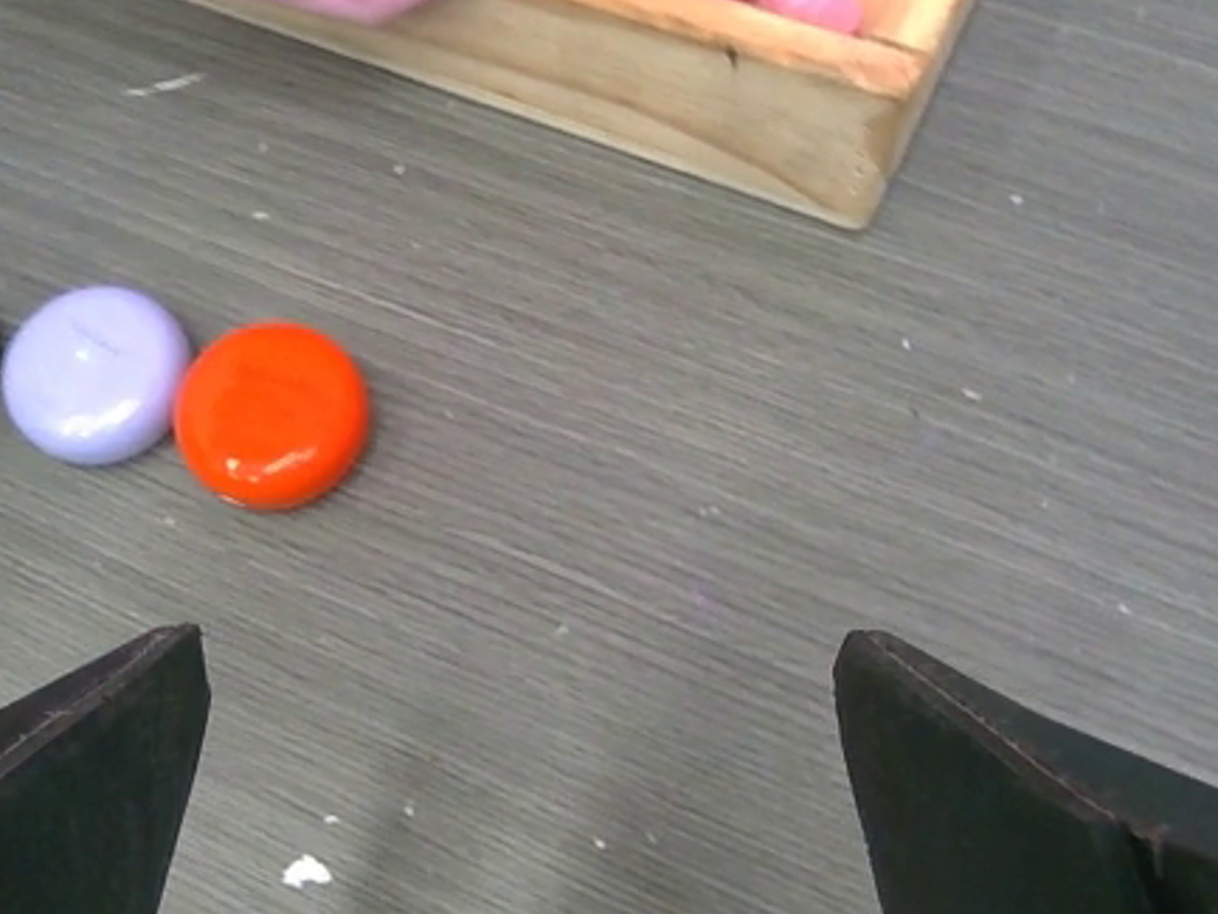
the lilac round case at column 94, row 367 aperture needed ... 2in
